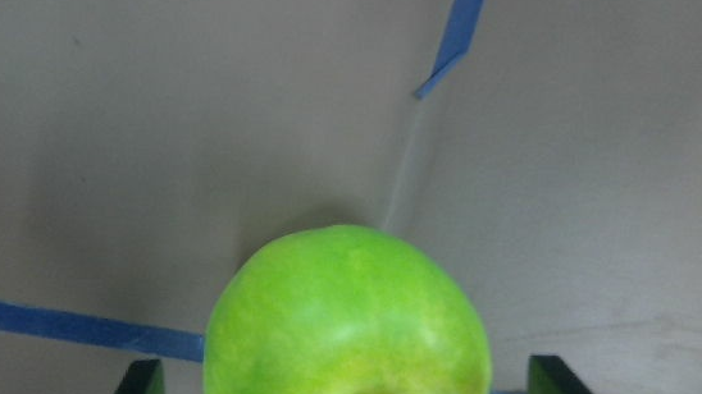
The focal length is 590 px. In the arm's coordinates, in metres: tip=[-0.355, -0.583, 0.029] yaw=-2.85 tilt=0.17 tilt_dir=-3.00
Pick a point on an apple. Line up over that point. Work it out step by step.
Apple: pixel (347, 347)
Where the gripper would land: (341, 369)
Offset right in the image ≈ -0.002 m
Offset up in the image ≈ 0.015 m
Image right, in the arm's axes = (cos(yaw), sin(yaw)) = (cos(-2.85), sin(-2.85)) = (-0.958, -0.287)
Image up, in the arm's axes = (-sin(yaw), cos(yaw)) = (0.287, -0.958)
Move = offset right · image right + offset up · image up = -0.002 · (-0.958, -0.287) + 0.015 · (0.287, -0.958) = (0.006, -0.014) m
Goal = tip + move = (-0.355, -0.583) + (0.006, -0.014) = (-0.349, -0.597) m
Length of the move = √(0.006² + (-0.014)²) = 0.015 m
Already lined up (within 0.02 m)? 0.015 < 0.02, so yes
